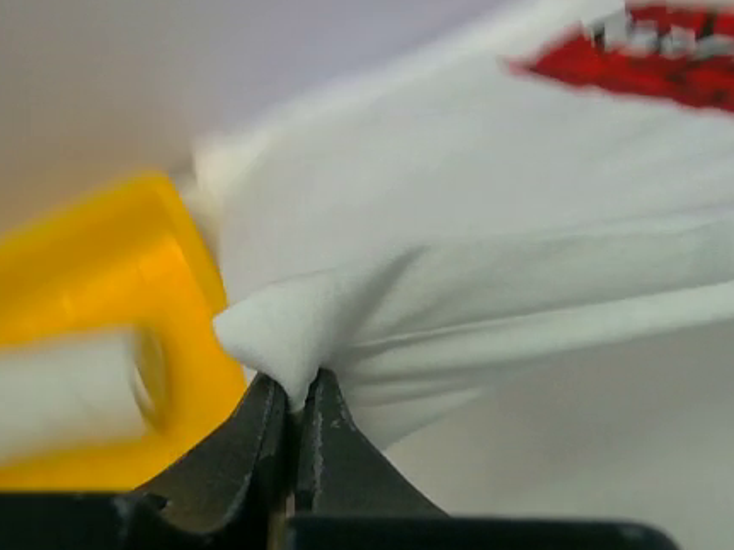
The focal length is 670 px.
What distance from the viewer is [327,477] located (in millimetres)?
85

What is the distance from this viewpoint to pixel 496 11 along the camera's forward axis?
0.517 metres

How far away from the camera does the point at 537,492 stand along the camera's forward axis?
0.412 meters

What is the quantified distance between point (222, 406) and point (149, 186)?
15.7cm

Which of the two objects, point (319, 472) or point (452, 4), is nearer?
point (319, 472)

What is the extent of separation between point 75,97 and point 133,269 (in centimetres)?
12.7

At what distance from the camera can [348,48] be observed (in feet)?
1.566

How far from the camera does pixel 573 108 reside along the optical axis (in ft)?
1.566

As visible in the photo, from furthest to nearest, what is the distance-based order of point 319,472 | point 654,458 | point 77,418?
point 654,458 → point 77,418 → point 319,472

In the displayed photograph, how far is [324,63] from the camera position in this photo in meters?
0.479

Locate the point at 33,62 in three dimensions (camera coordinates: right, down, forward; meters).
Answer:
(-0.186, -0.119, 0.365)

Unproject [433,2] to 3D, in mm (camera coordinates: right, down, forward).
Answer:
(46, -191, 480)

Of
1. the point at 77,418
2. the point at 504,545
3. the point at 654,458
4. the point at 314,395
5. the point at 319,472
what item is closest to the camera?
the point at 504,545

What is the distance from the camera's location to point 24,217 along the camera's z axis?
1.498ft

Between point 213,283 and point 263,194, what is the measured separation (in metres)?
0.090

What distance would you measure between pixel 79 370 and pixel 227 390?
0.097m

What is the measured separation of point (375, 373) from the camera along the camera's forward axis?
16.3 centimetres

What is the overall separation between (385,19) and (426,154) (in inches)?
3.89

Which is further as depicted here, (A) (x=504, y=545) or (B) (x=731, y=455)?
(B) (x=731, y=455)

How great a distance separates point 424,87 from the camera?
1.652 feet

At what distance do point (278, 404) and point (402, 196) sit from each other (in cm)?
34.2

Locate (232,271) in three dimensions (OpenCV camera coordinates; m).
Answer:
(-0.094, -0.002, 0.464)
